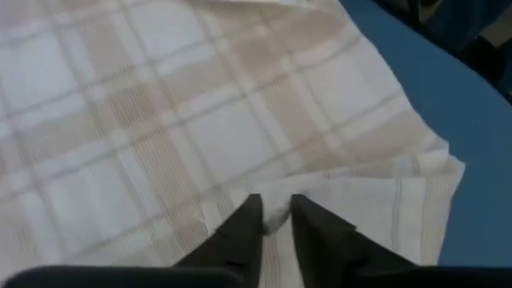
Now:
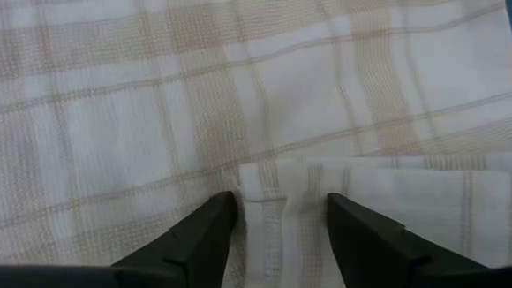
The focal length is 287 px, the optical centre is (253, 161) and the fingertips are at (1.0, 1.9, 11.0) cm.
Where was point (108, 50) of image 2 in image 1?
[70, 138]
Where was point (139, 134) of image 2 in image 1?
[107, 196]
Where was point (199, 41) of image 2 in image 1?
[138, 114]
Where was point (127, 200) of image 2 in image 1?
[107, 249]
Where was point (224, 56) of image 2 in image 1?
[160, 121]
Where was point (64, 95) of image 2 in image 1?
[44, 180]
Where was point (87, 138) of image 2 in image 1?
[67, 208]
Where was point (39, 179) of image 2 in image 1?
[36, 249]
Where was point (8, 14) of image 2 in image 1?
out of view
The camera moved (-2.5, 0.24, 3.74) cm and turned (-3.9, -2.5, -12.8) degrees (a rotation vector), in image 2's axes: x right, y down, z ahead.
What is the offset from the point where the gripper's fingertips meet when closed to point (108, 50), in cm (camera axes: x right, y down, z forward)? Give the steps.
Match in image 1: (70, 138)
Lens distortion: small
Without the rotation = (70, 138) rotated by (3.9, 2.5, 12.8) degrees = (96, 81)
Shift in y = 81 - 50 = 31 px
Pixels from centre = 81 - 161 = -80 px
Depth = (focal length * move down - pixels from centre * move ahead) / shift = (287 * 0.24 - (-80) * 3.74) / 31 = (68.88 - (-299.2)) / 31 = 368.08 / 31 = 11.9 cm
Right of the camera = (x - centre x) * depth / focal length = (108 - 253) * 11.9 / 287 = -6.0 cm
Down from the camera = (y - centre y) * depth / focal length = (50 - 161) * 11.9 / 287 = -4.6 cm
Offset = (right, down, depth) - fingertips = (-6.0, -4.6, 11.9) - (1.0, 1.9, 11.0) = (-7.0, -6.5, 0.9) cm
Between the fingers? no
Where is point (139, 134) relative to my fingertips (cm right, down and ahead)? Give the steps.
Match in image 1: (107, 196)
Lens distortion: small, but the point shifts too little to triangulate reliably
Depth: about 11.1 cm
Right of the camera = (x - centre x) * depth / focal length = (139 - 253) * 11.1 / 287 = -4.4 cm
Down from the camera = (y - centre y) * depth / focal length = (134 - 161) * 11.1 / 287 = -1.0 cm
Offset = (right, down, depth) - fingertips = (-4.4, -1.0, 11.1) - (1.0, 1.9, 11.0) = (-5.4, -2.9, 0.1) cm
Between the fingers? no
